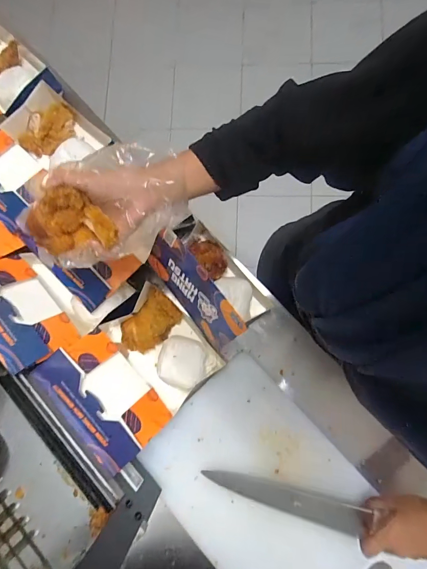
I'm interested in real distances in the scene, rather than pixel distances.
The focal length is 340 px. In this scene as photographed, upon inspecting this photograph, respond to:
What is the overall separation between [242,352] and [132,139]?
162.6 centimetres

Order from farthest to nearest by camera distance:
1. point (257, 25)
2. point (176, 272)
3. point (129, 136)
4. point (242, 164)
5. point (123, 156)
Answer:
point (129, 136), point (257, 25), point (176, 272), point (242, 164), point (123, 156)

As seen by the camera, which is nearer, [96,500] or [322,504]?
[96,500]

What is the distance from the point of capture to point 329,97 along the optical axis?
32.6 cm

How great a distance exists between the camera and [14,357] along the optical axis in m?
0.43

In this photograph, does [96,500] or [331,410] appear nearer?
[96,500]

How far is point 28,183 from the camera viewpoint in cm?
53.0

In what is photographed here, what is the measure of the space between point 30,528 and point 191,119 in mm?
1594

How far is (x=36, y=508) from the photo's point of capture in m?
0.41

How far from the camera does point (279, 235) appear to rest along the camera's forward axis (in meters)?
0.83

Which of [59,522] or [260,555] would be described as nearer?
[59,522]

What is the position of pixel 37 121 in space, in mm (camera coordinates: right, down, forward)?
(-314, -292, 591)

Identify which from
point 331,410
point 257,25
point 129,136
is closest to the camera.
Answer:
point 331,410

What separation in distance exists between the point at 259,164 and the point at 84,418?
390mm

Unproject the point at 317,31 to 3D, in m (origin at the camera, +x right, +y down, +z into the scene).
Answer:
(0.317, -0.774, 1.024)

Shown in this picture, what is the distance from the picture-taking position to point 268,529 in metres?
0.50

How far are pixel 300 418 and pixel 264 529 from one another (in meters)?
0.17

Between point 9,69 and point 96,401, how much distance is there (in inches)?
23.74

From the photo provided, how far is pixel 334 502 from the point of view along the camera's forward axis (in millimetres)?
490

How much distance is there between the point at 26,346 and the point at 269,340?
1.159 feet

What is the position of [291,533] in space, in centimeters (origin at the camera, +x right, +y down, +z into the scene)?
(11.5, 36.8, 50.2)

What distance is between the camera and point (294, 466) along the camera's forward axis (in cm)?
50.8

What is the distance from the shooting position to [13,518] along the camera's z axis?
1.355 feet
